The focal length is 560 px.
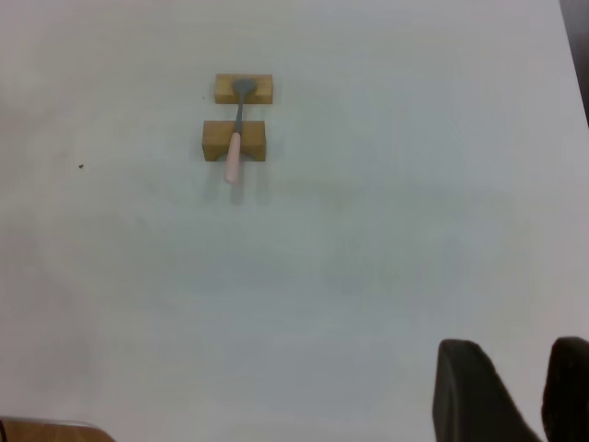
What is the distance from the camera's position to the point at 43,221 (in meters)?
0.545

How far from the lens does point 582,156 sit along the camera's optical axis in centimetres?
60.1

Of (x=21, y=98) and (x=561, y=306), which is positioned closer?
(x=561, y=306)

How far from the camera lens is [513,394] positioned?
18.75 inches

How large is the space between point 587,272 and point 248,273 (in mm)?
321

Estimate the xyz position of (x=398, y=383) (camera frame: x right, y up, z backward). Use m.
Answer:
(0.093, -0.134, -0.478)

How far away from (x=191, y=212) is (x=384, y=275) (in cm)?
19.7

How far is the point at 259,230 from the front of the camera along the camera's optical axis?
1.792 ft

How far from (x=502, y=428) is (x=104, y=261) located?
484 mm

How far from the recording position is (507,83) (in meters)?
0.648

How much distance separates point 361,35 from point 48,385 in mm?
509

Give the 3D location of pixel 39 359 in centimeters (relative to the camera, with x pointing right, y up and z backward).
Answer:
(-21.3, -11.4, -48.0)

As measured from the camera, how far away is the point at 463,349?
116 millimetres

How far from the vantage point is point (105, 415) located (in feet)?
1.507

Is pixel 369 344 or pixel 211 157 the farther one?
pixel 211 157

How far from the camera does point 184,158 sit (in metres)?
0.585
